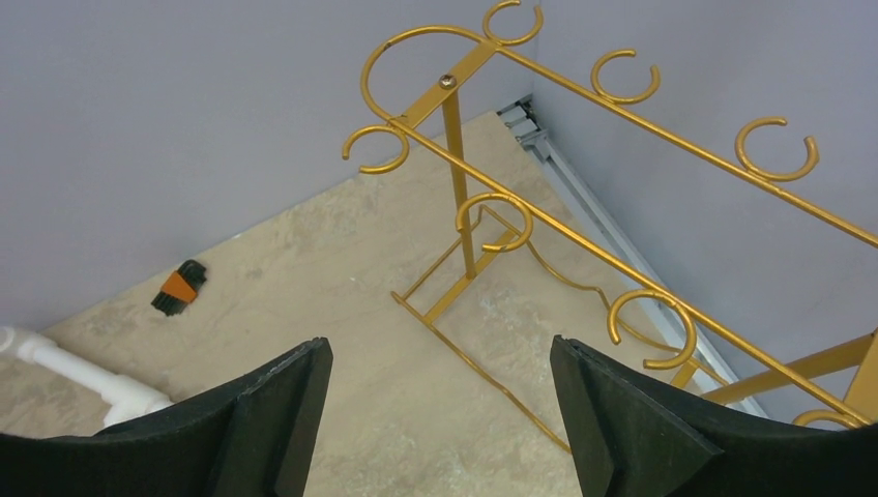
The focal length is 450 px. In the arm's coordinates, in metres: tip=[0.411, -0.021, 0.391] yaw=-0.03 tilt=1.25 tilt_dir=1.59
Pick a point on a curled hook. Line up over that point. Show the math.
Curled hook: pixel (769, 121)
Where the gripper would land: (494, 423)
Offset right in the image ≈ 0.153 m
Offset up in the image ≈ 0.109 m
Image right, in the arm's axes = (cos(yaw), sin(yaw)) = (cos(-0.03), sin(-0.03)) = (1.000, -0.030)
Image up, in the arm's axes = (-sin(yaw), cos(yaw)) = (0.030, 1.000)
Move = offset right × image right + offset up × image up = 0.153 × (1.000, -0.030) + 0.109 × (0.030, 1.000) = (0.156, 0.104) m
Target = tip + move = (0.411, -0.021) + (0.156, 0.104) = (0.567, 0.083) m
Length of the move = √(0.156² + 0.104²) = 0.187 m
Lined up to begin with (within 0.02 m)? 0.187 ≥ 0.02, so no
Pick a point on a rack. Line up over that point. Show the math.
Rack: pixel (851, 411)
Where the gripper would land: (494, 423)
Offset right in the image ≈ 0.141 m
Offset up in the image ≈ -0.024 m (measured parallel to the ground, though from here the point appears above the landing spot)
Image right, in the arm's axes = (cos(yaw), sin(yaw)) = (cos(-0.03), sin(-0.03)) = (1.000, -0.030)
Image up, in the arm's axes = (-sin(yaw), cos(yaw)) = (0.030, 1.000)
Move = offset right × image right + offset up × image up = 0.141 × (1.000, -0.030) + (-0.024) × (0.030, 1.000) = (0.140, -0.028) m
Target = tip + move = (0.411, -0.021) + (0.140, -0.028) = (0.551, -0.049) m
Length of the move = √(0.140² + (-0.028)²) = 0.143 m
Lined up to begin with (within 0.02 m)? 0.143 ≥ 0.02, so no
